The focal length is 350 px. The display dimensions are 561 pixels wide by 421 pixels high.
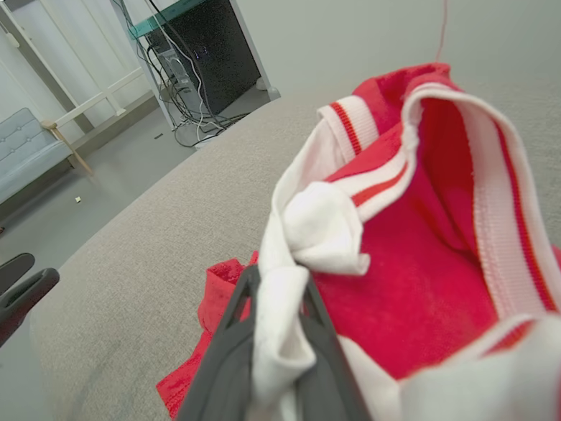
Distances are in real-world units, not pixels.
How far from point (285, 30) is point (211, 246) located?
0.678m

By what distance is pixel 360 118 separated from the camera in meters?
0.126

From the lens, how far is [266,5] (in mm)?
803

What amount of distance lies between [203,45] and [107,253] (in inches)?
56.12

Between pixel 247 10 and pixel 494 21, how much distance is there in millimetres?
554

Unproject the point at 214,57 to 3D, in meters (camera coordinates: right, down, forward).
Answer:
(-0.304, -0.702, 1.629)

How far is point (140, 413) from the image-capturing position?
0.211m

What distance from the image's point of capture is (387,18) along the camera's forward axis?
0.632 m

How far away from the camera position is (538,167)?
9.44 inches

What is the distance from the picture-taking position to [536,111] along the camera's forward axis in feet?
0.977

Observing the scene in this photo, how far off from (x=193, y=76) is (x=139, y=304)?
1.507m

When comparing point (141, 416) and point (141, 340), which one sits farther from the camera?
point (141, 340)

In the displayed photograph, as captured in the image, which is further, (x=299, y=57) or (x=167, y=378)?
(x=299, y=57)

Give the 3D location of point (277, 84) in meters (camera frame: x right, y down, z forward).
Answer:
(-0.008, -0.342, 0.970)

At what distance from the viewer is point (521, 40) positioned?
519 mm

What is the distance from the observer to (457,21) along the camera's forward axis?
561 mm

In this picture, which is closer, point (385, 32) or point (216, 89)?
point (385, 32)
